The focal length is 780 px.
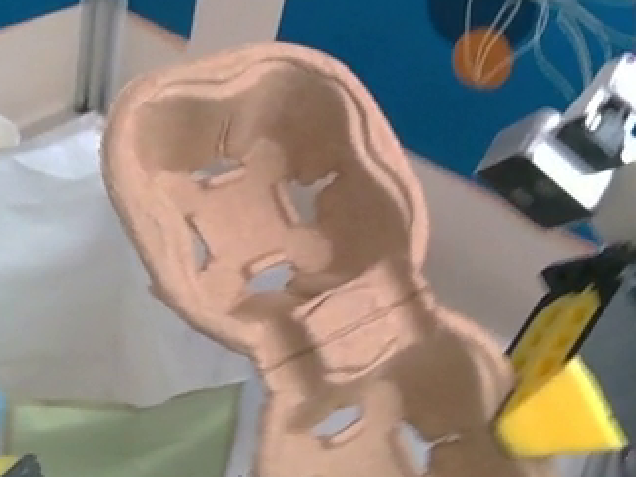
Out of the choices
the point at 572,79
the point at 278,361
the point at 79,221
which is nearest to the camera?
the point at 278,361

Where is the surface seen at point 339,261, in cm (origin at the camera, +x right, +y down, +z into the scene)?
(0.9, 0.8, 29.8)

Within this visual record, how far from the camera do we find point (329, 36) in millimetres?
836

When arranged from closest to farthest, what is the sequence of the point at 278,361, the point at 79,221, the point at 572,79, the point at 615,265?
the point at 278,361 < the point at 615,265 < the point at 79,221 < the point at 572,79

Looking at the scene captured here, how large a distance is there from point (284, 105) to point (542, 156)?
0.10 m

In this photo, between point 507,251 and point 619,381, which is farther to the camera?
point 507,251

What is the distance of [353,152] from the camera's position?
284mm

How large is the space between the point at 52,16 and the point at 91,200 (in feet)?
1.58

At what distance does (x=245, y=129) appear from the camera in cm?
29.2

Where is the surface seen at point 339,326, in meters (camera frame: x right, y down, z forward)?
(0.007, 0.029, 0.256)

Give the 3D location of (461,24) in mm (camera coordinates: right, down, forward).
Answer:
(144, -213, 759)

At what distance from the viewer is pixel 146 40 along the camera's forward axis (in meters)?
0.96

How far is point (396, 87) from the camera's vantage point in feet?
2.70

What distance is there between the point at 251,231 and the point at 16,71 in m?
0.71

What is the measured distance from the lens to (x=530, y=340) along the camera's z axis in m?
0.30

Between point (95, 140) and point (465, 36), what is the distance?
16.47 inches

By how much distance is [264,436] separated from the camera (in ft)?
0.80

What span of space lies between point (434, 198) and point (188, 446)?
0.54 metres

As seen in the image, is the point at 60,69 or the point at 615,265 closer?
the point at 615,265

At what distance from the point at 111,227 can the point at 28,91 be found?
19.08 inches

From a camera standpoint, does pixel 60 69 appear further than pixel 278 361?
Yes

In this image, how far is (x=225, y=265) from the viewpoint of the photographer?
0.29 meters

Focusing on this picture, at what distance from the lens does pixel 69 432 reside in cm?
33.5
